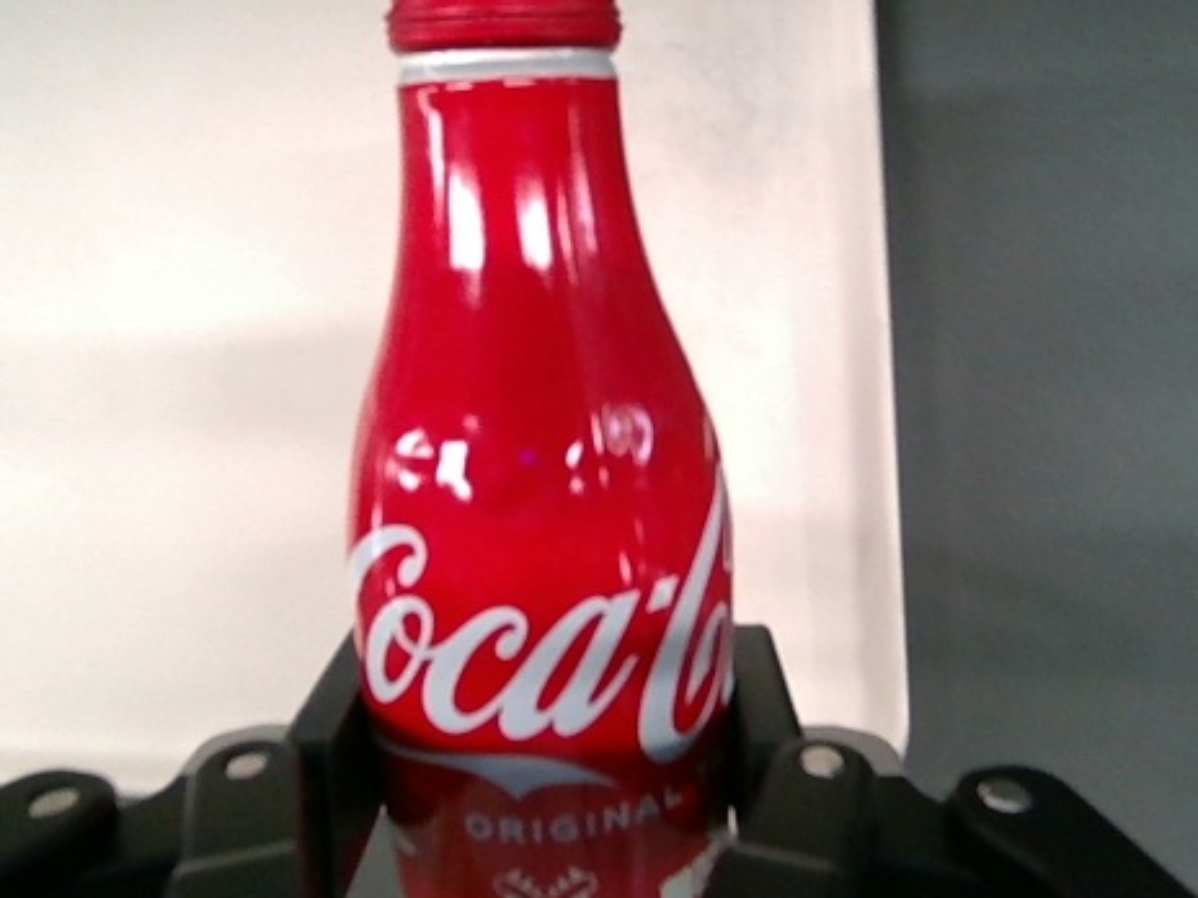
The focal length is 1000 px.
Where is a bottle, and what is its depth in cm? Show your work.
Location: (538, 561)
Edges: (362, 414), (706, 414)
Apparent span = 706 - 362 = 344 px
Physical span ≈ 4.0 cm
Distance from the camera = focal length · physical span / apparent span = 1000 · 4.0 / 344 = 11.6 cm
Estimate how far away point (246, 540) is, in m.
0.306
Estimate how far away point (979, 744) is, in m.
0.271
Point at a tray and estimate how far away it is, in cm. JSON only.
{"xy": [86, 181], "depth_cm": 30.2}
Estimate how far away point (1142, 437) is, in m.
0.254
